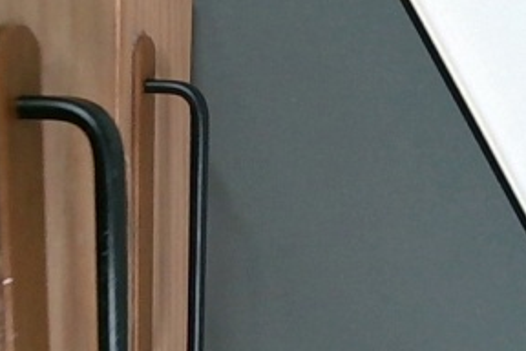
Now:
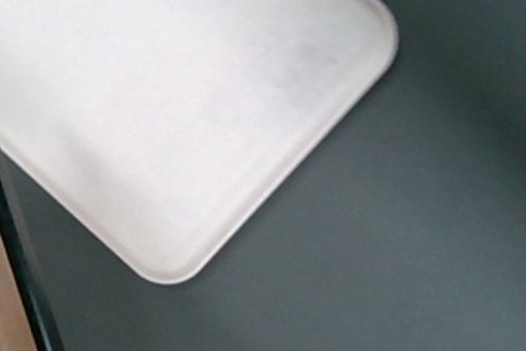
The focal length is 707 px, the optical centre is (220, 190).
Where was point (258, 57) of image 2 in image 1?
out of view
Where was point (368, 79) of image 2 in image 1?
out of view
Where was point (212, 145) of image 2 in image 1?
out of view
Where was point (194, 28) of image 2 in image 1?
out of view
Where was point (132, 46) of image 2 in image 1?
out of view
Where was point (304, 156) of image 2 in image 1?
out of view
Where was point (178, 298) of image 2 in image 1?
out of view
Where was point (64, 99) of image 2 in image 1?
out of view
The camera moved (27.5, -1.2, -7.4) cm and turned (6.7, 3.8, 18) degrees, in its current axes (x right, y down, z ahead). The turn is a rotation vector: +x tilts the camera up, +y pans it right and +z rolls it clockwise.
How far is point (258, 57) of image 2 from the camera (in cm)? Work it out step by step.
Match in image 1: out of view, so can't triangulate
Depth by eye ≈ 52.5 cm
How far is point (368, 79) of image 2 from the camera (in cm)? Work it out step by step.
Match in image 1: out of view, so can't triangulate
Depth by eye ≈ 52.0 cm
